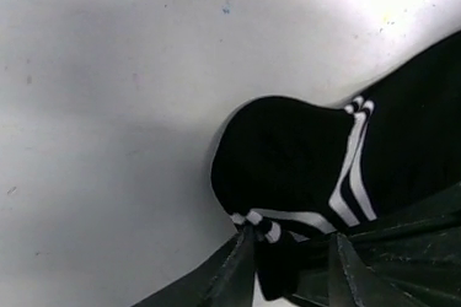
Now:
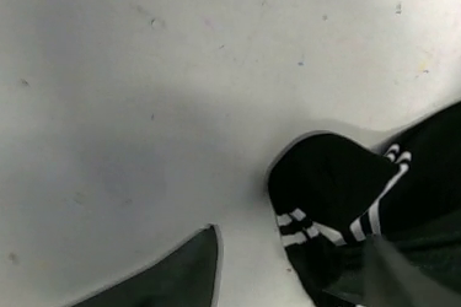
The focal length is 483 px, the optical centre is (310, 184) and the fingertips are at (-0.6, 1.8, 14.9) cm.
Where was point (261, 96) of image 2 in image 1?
[181, 53]
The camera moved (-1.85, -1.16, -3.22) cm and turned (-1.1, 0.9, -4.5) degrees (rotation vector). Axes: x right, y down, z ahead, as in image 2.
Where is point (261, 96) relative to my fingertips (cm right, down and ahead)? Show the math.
Match in image 1: (181, 53)
Lens distortion: small
With the camera's turn undone = (181, 53) rotated by (1.1, -0.9, 4.5) degrees = (183, 32)
Disparity in x = 183 - 261 = -78 px
Pixels from centre = 183 - 310 = -127 px
Depth = (focal length * move right - pixels from centre * move ahead) / disparity = (483 * (-1.85) - (-127) * (-3.22)) / (-78) = (-893.55 - 408.94) / (-78) = -1302.49 / (-78) = 16.7 cm
Right of the camera = (x - centre x) * depth / focal length = (261 - 310) * 16.7 / 483 = -1.7 cm
Down from the camera = (y - centre y) * depth / focal length = (96 - 184) * 16.7 / 483 = -3.0 cm
From the fingertips = (right, down, depth) - fingertips = (-1.7, -3.0, 16.7) - (-0.6, 1.8, 14.9) = (-1.1, -4.8, 1.8) cm
If I closed now, would that point be between the fingertips? no
